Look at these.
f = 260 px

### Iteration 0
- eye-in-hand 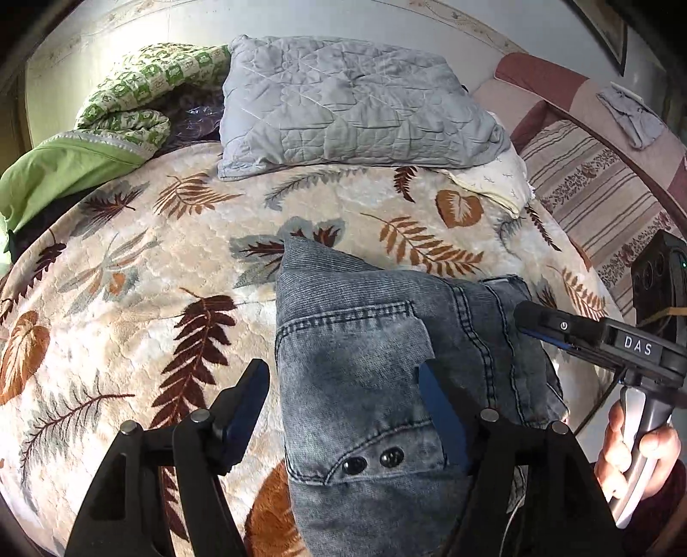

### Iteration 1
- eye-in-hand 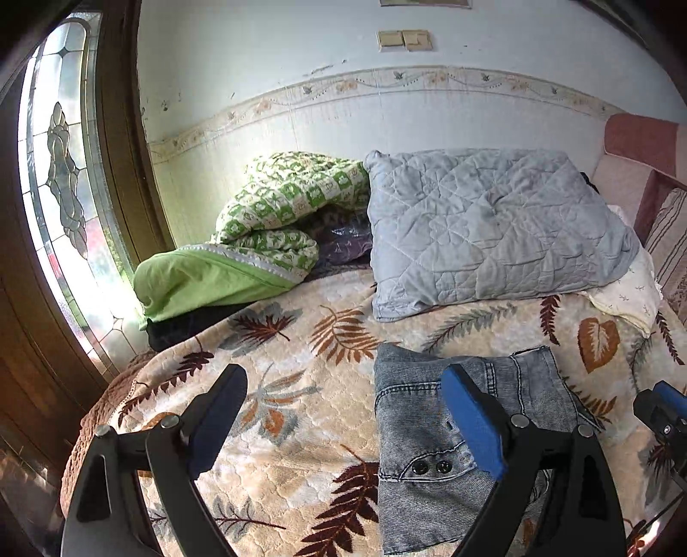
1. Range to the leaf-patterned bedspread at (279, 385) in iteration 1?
36.9 centimeters
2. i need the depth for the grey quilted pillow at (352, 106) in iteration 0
38.7 centimeters
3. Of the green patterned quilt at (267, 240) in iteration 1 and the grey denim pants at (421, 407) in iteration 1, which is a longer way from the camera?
the green patterned quilt
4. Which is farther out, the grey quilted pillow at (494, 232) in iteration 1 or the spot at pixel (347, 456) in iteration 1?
the grey quilted pillow at (494, 232) in iteration 1
